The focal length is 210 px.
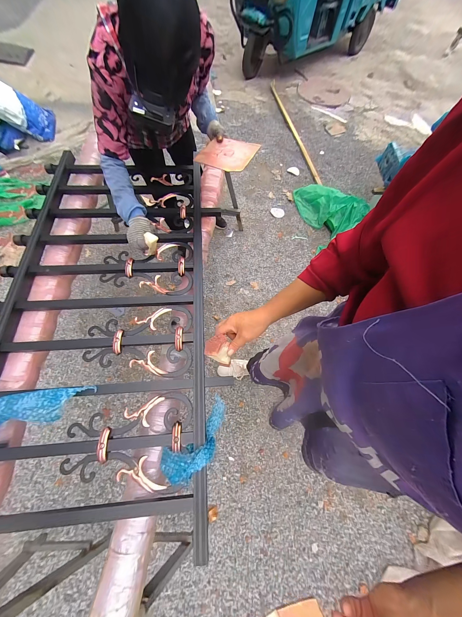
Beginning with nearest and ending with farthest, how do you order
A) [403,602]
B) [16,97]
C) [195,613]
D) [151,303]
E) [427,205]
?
[427,205] < [403,602] < [151,303] < [195,613] < [16,97]

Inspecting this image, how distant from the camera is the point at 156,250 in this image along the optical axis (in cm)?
78.5

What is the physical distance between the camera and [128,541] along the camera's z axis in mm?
504

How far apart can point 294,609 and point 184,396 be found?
0.429 m

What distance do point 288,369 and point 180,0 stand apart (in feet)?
2.832

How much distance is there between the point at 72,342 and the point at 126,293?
84.1 cm

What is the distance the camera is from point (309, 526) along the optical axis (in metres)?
0.976

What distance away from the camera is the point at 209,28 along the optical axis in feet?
2.101

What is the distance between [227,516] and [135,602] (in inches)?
25.12

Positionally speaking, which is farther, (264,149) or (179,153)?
(264,149)

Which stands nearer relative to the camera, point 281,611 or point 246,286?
point 281,611

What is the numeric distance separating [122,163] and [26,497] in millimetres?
1523

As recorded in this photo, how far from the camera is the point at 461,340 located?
149 mm

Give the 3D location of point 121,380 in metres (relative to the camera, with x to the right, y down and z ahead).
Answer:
(-0.618, 0.403, 1.204)

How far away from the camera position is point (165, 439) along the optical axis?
1.818 ft

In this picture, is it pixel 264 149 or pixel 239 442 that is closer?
pixel 239 442

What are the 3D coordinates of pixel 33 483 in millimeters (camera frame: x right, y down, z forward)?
(-952, 846, 1031)

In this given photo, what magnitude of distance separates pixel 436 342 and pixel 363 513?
1335 mm

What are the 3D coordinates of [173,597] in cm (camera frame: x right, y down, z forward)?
(-23.7, 119.5, 88.5)

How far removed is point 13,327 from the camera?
0.657 m

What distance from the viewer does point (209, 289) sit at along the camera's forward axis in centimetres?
145.5

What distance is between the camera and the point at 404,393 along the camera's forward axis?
0.186 m

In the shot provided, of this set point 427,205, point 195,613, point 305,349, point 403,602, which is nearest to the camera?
point 427,205
